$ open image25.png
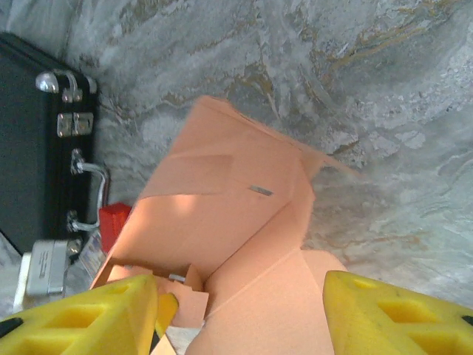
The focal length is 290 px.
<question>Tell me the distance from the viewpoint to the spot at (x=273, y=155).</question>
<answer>approximately 18.9 cm</answer>
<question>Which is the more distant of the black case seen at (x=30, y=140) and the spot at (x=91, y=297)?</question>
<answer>the black case seen at (x=30, y=140)</answer>
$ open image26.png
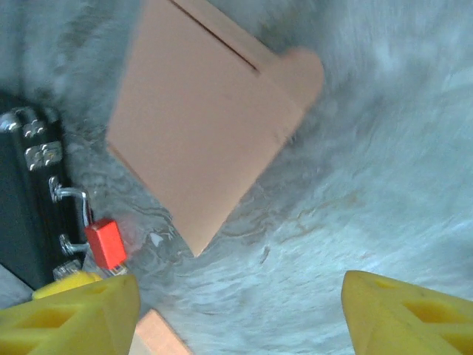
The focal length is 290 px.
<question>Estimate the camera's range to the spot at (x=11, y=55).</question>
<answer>approximately 37.2 cm</answer>
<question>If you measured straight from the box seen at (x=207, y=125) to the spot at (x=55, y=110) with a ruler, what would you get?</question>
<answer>approximately 27.8 cm</answer>
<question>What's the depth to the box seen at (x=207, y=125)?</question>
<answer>approximately 19.5 cm</answer>
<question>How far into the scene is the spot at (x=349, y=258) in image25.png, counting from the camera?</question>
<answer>approximately 22.8 cm</answer>
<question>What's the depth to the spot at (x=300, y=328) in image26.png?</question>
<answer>approximately 28.8 cm</answer>
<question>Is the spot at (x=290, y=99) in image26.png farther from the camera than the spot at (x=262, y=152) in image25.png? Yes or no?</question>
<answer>no</answer>
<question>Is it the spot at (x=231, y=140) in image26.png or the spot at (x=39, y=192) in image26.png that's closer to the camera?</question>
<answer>the spot at (x=231, y=140) in image26.png</answer>
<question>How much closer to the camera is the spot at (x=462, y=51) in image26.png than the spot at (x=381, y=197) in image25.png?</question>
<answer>4.8 cm</answer>
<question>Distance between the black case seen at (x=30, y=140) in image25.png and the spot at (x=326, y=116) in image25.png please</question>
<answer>approximately 33.1 cm</answer>
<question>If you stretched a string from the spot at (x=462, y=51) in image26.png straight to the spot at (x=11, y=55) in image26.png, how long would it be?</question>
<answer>approximately 47.7 cm</answer>
